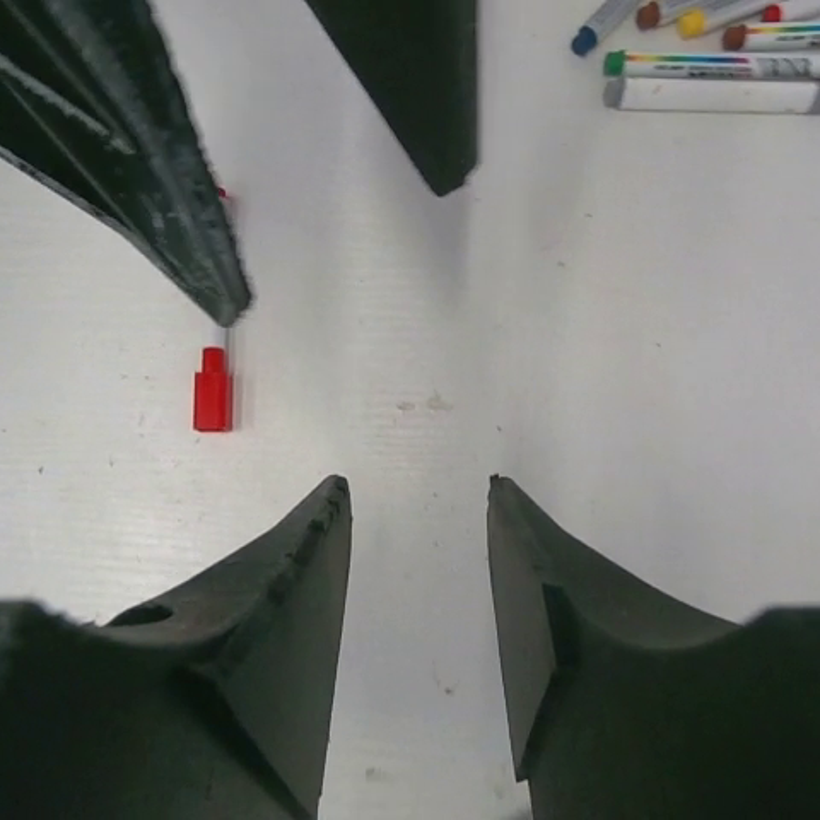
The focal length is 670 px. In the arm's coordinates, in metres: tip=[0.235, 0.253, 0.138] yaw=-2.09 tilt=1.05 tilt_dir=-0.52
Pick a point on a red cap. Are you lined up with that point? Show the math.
Red cap: pixel (212, 400)
Going straight down, the gripper lands at: (418, 507)
Offset right in the image ≈ -0.084 m
Offset up in the image ≈ 0.042 m
Image right, in the arm's axes = (cos(yaw), sin(yaw)) = (cos(-2.09), sin(-2.09)) = (-0.496, -0.868)
Image up, in the arm's axes = (-sin(yaw), cos(yaw)) = (0.868, -0.496)
Move = offset right × image right + offset up × image up = -0.084 × (-0.496, -0.868) + 0.042 × (0.868, -0.496) = (0.078, 0.052) m
Goal = tip + move = (0.235, 0.253) + (0.078, 0.052) = (0.313, 0.305) m
Distance to move = √(0.078² + 0.052²) = 0.094 m
Lined up (within 0.02 m)? 0.094 ≥ 0.02, so no
